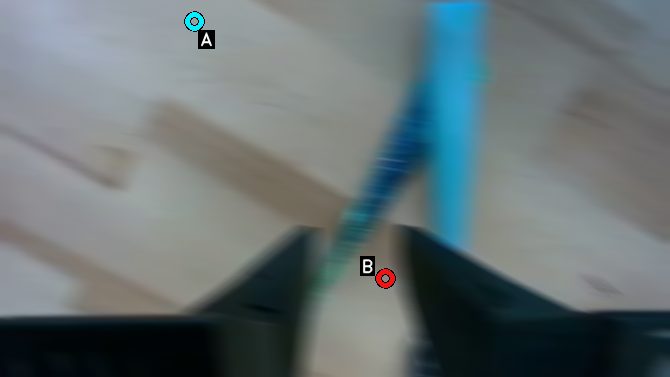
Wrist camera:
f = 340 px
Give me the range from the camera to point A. 120 millimeters
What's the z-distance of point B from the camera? 135 millimeters
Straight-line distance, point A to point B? 117 millimeters
